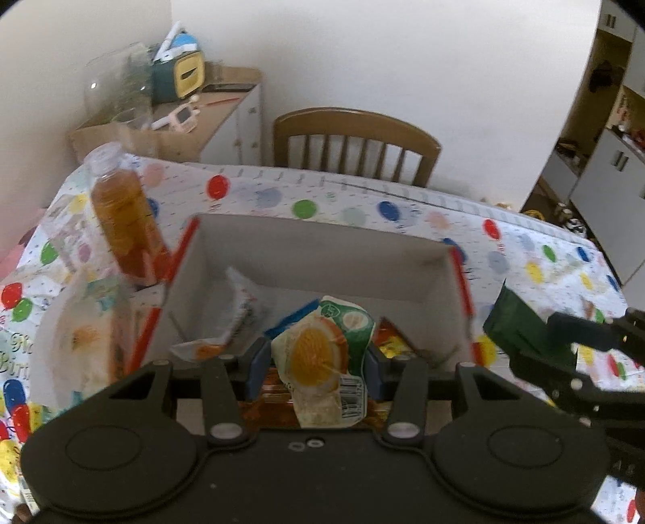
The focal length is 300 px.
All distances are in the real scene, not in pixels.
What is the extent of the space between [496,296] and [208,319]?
0.399m

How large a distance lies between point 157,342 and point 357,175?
757 millimetres

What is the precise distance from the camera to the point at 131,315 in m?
0.295

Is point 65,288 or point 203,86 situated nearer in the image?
point 65,288

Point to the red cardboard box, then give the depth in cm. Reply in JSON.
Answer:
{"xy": [323, 246], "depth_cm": 31.1}

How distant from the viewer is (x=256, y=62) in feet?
2.804

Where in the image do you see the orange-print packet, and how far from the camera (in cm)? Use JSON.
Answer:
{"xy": [323, 355], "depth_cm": 13.1}

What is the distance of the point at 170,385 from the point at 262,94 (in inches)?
44.40

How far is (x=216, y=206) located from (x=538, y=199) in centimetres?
276.5

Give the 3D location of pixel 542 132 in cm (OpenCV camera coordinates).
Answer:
(96.6, -61.0, 90.5)

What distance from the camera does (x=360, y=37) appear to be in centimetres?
77.0

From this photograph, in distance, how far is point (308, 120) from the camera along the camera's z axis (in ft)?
2.269

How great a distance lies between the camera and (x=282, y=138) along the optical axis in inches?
28.18

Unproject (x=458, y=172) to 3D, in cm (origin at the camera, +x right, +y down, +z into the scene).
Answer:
(61.2, -44.1, 114.2)

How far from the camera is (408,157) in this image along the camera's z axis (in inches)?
32.26

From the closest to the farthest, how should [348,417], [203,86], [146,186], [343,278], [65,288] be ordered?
1. [348,417]
2. [65,288]
3. [343,278]
4. [146,186]
5. [203,86]

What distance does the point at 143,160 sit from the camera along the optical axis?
1.389 ft

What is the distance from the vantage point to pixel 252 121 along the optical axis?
34.78 inches

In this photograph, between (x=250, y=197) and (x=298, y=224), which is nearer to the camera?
(x=298, y=224)
